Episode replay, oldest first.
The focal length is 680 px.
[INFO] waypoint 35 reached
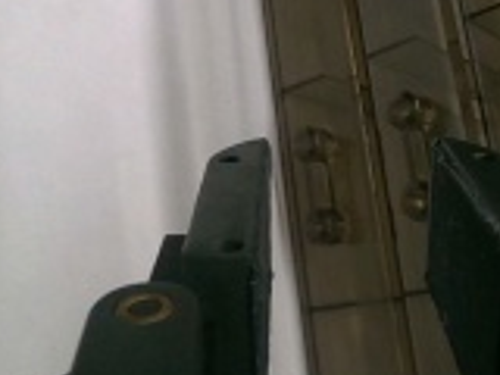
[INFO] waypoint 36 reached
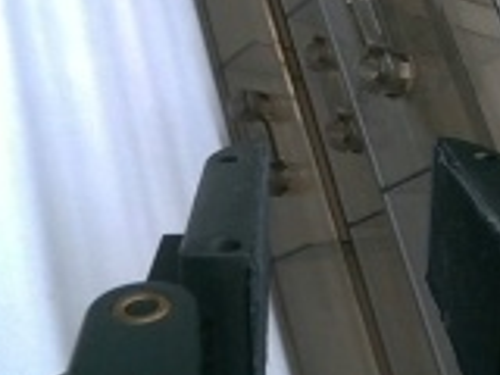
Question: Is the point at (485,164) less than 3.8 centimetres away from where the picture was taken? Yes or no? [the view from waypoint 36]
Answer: No

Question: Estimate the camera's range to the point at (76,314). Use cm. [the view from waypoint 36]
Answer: 18.1 centimetres

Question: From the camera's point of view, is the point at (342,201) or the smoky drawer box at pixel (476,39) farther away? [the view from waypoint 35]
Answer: The point at (342,201)

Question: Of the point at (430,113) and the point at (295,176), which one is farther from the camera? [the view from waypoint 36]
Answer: The point at (295,176)

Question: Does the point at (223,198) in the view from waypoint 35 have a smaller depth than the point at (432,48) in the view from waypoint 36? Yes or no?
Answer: Yes

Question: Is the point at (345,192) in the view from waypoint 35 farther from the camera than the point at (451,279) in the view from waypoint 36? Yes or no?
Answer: Yes

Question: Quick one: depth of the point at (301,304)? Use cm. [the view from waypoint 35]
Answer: 21.4 centimetres

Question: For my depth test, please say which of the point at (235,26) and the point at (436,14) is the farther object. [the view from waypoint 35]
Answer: The point at (235,26)

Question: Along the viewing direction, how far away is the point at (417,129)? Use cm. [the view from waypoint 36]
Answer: 18.2 centimetres

